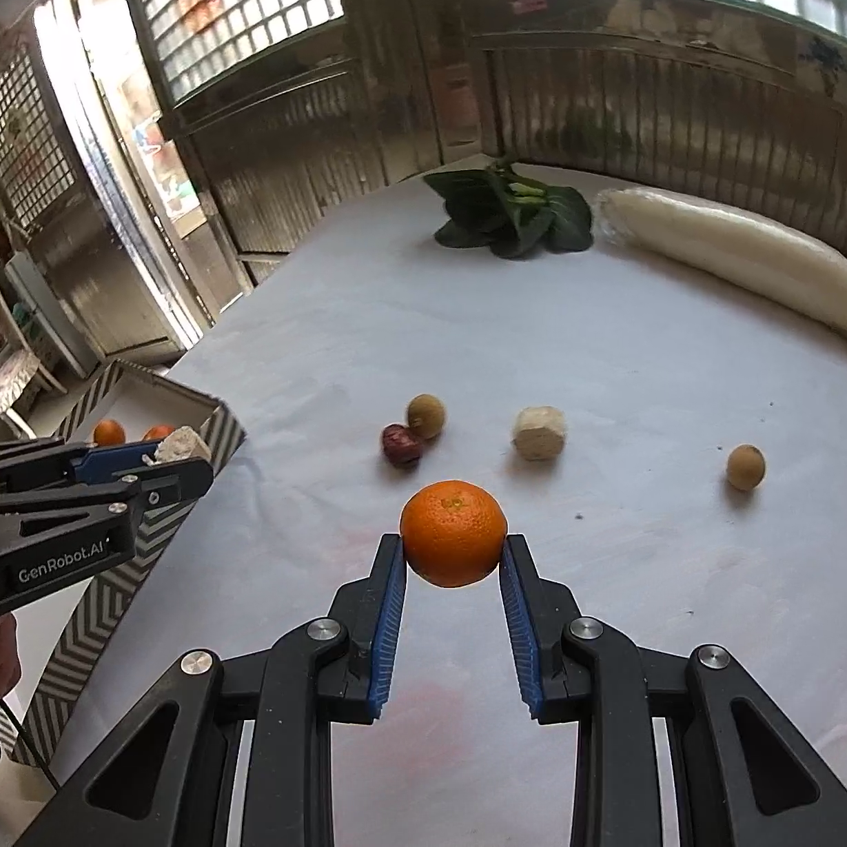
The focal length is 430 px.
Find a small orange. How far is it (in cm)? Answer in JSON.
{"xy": [450, 524], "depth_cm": 11.2}
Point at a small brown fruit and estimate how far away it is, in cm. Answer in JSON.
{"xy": [745, 472], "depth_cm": 18.3}
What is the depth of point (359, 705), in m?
0.065
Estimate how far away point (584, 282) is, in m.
0.322
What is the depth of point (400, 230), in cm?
43.8
